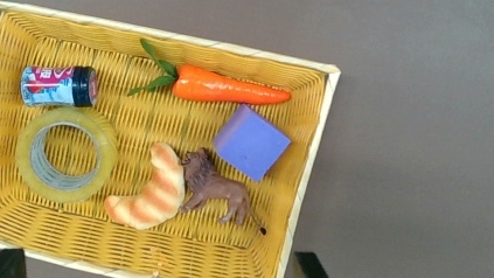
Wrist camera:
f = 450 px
Estimate the left/right move needed to align the gripper with the yellow basket at [196, 254]. Tell me briefly. 19 mm to the right, roughly.
How much more forward travel do the fingers need to be level with the yellow basket at [196, 254]? Answer in a sentence. That'd be 385 mm.
